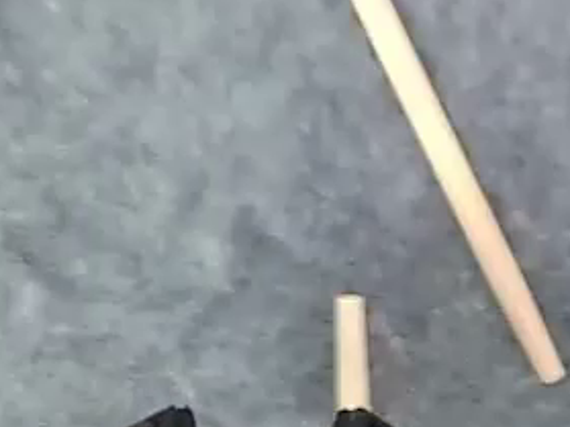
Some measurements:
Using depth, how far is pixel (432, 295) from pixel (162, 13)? approx. 6.6 centimeters
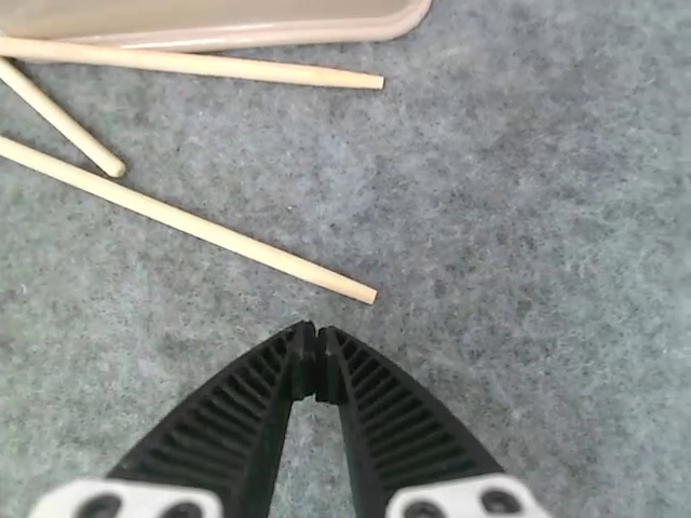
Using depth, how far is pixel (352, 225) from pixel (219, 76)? approx. 6.5 centimeters
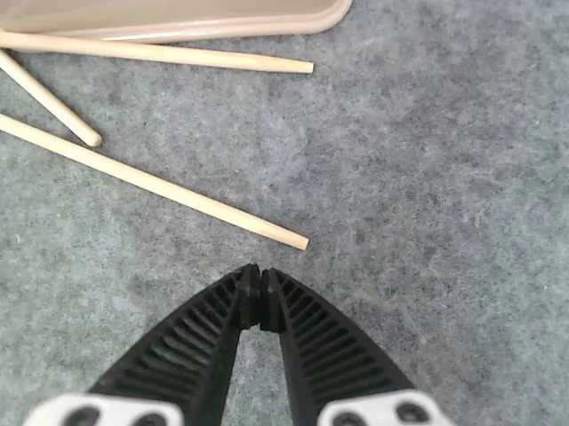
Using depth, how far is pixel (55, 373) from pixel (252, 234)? approx. 8.2 centimeters
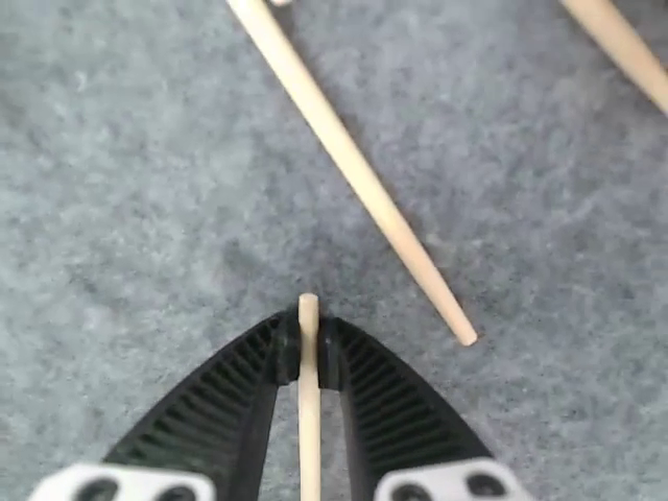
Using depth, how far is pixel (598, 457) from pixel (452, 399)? approx. 5.0 centimeters
